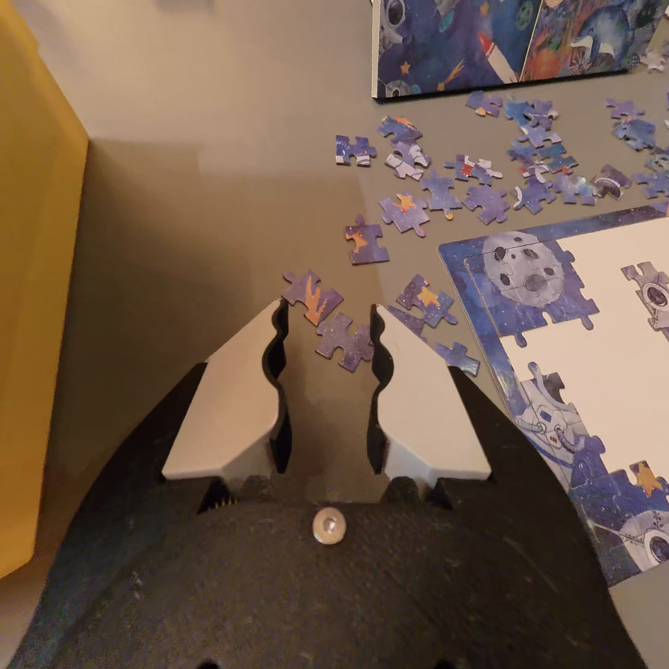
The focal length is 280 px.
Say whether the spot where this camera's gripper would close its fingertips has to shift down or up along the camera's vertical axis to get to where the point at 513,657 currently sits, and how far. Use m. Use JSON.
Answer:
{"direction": "down", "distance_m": 0.057}

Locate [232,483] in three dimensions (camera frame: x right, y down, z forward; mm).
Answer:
(-23, 34, 63)

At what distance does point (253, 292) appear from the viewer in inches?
7.16

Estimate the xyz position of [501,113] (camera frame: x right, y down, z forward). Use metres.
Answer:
(0.157, -0.207, 0.264)

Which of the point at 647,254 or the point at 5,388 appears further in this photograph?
the point at 647,254

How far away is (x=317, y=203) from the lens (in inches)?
8.28

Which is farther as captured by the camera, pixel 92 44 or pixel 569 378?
pixel 92 44

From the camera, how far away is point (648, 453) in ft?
0.565

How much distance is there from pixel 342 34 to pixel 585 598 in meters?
0.415

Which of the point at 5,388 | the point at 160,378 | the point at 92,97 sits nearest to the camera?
the point at 5,388

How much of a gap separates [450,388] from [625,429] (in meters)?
0.179

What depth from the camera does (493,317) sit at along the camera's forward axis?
0.193 meters

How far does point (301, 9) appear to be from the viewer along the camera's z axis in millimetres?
286

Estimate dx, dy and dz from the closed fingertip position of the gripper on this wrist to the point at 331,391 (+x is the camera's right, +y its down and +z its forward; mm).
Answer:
(-2, 48, 14)

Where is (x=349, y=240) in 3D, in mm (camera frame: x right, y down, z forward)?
(11, -68, 203)

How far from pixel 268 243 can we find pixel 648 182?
1.112 ft

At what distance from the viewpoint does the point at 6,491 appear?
117 mm

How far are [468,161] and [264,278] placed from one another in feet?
0.661

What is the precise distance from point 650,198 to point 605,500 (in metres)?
0.261

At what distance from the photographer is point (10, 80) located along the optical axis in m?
0.139

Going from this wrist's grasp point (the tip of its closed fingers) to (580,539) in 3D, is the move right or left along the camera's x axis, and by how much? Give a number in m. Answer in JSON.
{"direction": "right", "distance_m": 0.046}

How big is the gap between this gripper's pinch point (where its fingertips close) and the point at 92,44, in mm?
324

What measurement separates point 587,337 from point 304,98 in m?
0.294

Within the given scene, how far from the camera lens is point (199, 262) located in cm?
18.5

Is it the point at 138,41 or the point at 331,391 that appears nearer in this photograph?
the point at 331,391

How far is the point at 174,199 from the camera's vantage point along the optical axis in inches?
7.83

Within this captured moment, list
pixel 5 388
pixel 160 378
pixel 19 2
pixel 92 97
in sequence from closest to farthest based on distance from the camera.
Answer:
pixel 5 388, pixel 160 378, pixel 92 97, pixel 19 2
